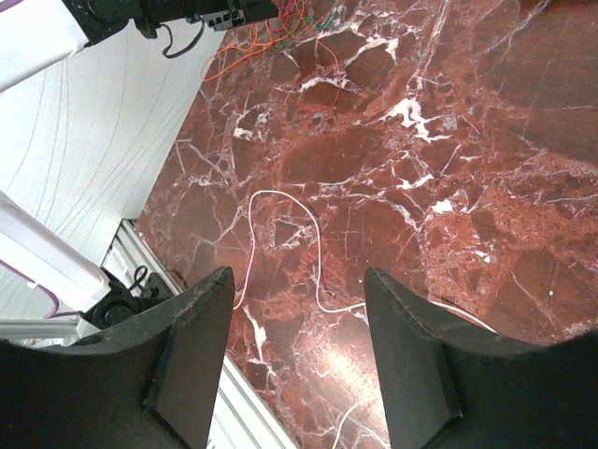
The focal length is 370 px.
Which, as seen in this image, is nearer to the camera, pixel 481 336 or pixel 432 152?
pixel 481 336

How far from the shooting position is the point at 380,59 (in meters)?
0.472

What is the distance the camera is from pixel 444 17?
428mm

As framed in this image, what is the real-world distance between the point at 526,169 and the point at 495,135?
1.88 inches

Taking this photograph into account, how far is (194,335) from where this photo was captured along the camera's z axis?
9.3 centimetres

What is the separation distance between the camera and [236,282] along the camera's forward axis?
552 millimetres

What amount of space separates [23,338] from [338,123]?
0.803 m

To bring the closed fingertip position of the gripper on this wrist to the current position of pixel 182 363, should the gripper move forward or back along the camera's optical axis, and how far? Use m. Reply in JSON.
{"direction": "back", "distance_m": 0.064}

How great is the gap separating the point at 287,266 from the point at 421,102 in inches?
10.36

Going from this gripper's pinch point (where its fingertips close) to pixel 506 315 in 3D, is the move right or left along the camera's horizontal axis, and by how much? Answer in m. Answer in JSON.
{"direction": "right", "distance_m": 0.189}

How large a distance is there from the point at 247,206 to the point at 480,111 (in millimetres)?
346

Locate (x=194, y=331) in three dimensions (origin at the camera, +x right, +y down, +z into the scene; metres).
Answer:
(-0.027, 0.027, 0.093)

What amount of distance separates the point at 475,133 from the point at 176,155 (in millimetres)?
571

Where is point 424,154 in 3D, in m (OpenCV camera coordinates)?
(0.137, -0.081, 0.407)

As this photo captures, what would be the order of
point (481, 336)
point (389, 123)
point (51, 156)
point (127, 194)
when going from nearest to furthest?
1. point (481, 336)
2. point (389, 123)
3. point (51, 156)
4. point (127, 194)

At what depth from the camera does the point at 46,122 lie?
65.1 cm

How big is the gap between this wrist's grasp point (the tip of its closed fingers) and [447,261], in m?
0.266

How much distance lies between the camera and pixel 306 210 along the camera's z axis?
491 millimetres

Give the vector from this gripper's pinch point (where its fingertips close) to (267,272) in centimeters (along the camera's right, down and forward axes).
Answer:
(-4.2, 4.5, 36.8)

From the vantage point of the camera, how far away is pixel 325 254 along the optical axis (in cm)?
46.1

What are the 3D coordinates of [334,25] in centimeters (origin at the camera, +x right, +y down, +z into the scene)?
(4.8, -29.8, 53.9)

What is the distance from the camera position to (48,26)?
0.384m

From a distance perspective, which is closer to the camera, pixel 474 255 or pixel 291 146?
pixel 474 255

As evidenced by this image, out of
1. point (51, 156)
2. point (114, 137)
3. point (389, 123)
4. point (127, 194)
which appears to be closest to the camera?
point (389, 123)

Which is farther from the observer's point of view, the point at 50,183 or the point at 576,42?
the point at 50,183

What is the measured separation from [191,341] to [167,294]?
1.966ft

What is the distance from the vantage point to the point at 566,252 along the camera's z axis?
1.008ft
